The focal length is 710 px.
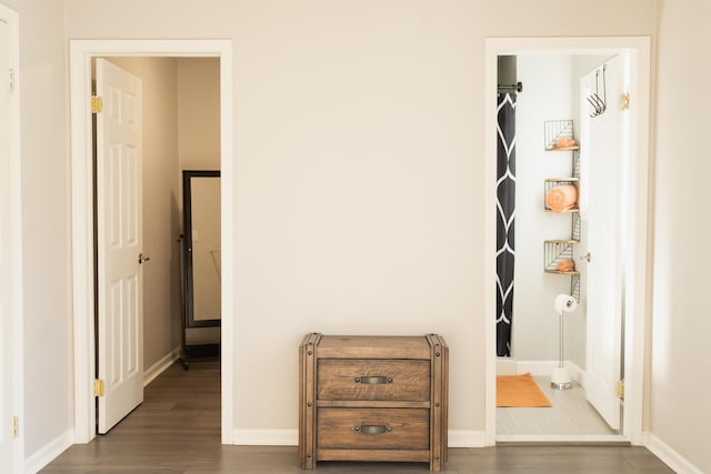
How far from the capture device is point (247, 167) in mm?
3807

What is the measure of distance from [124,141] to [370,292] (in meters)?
1.76

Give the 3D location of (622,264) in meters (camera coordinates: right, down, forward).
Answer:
(1.48, 0.15, 3.92)

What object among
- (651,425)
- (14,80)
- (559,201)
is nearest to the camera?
(14,80)

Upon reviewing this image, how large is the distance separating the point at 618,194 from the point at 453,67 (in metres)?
1.19

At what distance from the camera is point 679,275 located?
11.4ft

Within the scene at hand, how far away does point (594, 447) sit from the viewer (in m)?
3.78

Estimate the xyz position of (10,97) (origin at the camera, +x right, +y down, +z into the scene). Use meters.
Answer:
(-1.56, -0.63, 3.19)

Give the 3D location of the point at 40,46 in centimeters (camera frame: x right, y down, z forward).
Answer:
(-155, -94, 348)

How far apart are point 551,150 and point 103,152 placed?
10.4 ft

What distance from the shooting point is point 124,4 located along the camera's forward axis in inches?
148

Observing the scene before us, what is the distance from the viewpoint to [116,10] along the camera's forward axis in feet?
12.4

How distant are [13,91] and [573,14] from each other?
2792 millimetres

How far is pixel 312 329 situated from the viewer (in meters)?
3.84

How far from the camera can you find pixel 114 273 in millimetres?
4102

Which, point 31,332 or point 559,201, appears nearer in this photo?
point 31,332

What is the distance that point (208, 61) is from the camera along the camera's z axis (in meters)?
6.02

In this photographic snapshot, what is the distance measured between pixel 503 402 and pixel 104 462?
249 centimetres

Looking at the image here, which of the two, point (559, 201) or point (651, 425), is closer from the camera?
point (651, 425)

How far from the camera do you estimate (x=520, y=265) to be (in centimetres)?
540

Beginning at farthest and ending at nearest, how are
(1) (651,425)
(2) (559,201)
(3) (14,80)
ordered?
(2) (559,201)
(1) (651,425)
(3) (14,80)

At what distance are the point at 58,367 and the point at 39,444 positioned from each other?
1.34 feet
